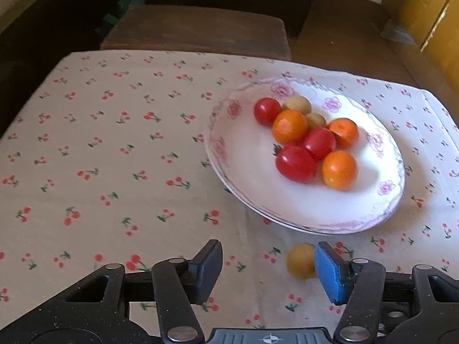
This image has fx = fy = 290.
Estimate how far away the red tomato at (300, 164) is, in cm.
25.5
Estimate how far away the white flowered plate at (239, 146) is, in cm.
25.2
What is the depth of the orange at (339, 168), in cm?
24.6
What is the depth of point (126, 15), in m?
0.390
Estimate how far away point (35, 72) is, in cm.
29.4
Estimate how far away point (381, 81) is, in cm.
40.3
